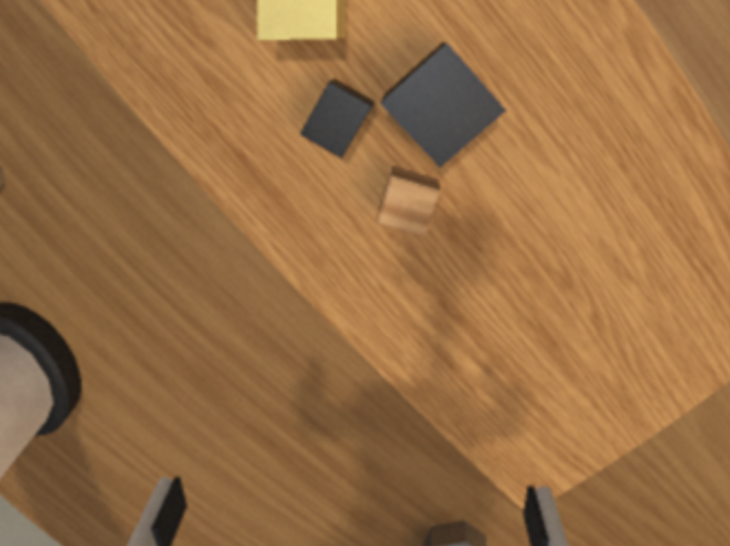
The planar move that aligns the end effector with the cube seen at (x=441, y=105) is 1.1 inches to the right and 3.0 inches up.
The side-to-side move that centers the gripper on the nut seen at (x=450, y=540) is 1.7 inches to the right.
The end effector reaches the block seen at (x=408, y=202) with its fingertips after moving 0.6 inches to the right, 1.2 inches up and 6.2 inches forward.
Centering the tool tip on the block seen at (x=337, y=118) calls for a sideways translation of 0.6 inches to the left.
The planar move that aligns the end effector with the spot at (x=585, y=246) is 4.2 inches to the right and 0.1 inches up.
